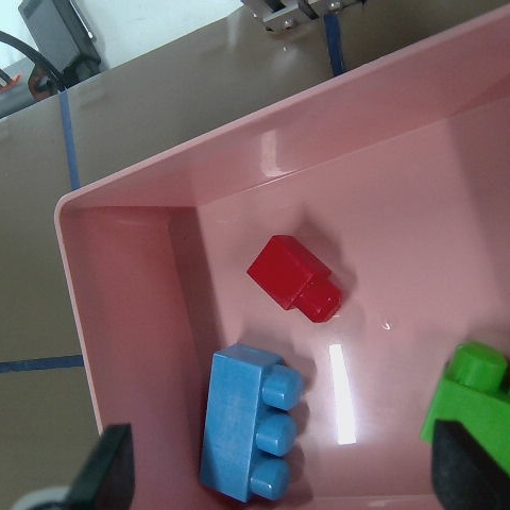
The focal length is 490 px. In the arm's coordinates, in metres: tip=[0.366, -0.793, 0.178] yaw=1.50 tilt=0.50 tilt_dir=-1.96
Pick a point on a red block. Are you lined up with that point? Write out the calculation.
Red block: at (293, 274)
Where the gripper would land: (389, 353)
Offset right in the picture ≈ -0.049 m
Offset up in the picture ≈ 0.052 m
Picture right, in the arm's axes = (cos(yaw), sin(yaw)) = (cos(1.50), sin(1.50)) = (0.071, 0.997)
Picture up, in the arm's axes = (-sin(yaw), cos(yaw)) = (-0.997, 0.071)
Move = offset right · picture right + offset up · picture up = -0.049 · (0.071, 0.997) + 0.052 · (-0.997, 0.071) = (-0.055, -0.045) m
New position = tip + move = (0.366, -0.793) + (-0.055, -0.045) = (0.311, -0.838) m
Length of the move = √((-0.055)² + (-0.045)²) = 0.071 m
Lined up (within 0.02 m)? 0.071 ≥ 0.02, so no
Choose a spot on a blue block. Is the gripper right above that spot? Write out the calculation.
Blue block: at (250, 420)
Where the gripper would land: (389, 353)
Offset right in the picture ≈ -0.085 m
Offset up in the picture ≈ -0.043 m
Picture right, in the arm's axes = (cos(yaw), sin(yaw)) = (cos(1.50), sin(1.50)) = (0.071, 0.997)
Picture up, in the arm's axes = (-sin(yaw), cos(yaw)) = (-0.997, 0.071)
Move = offset right · picture right + offset up · picture up = -0.085 · (0.071, 0.997) + (-0.043) · (-0.997, 0.071) = (0.037, -0.088) m
New position = tip + move = (0.366, -0.793) + (0.037, -0.088) = (0.403, -0.881) m
Length of the move = √(0.037² + (-0.088)²) = 0.095 m
Lined up (within 0.02 m)? 0.095 ≥ 0.02, so no
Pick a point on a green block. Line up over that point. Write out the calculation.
Green block: at (497, 409)
Where the gripper would land: (389, 353)
Offset right in the picture ≈ 0.061 m
Offset up in the picture ≈ -0.022 m
Picture right, in the arm's axes = (cos(yaw), sin(yaw)) = (cos(1.50), sin(1.50)) = (0.071, 0.997)
Picture up, in the arm's axes = (-sin(yaw), cos(yaw)) = (-0.997, 0.071)
Move = offset right · picture right + offset up · picture up = 0.061 · (0.071, 0.997) + (-0.022) · (-0.997, 0.071) = (0.026, 0.059) m
New position = tip + move = (0.366, -0.793) + (0.026, 0.059) = (0.392, -0.734) m
Length of the move = √(0.026² + 0.059²) = 0.064 m
Lined up to begin with (within 0.02 m)? 0.064 ≥ 0.02, so no
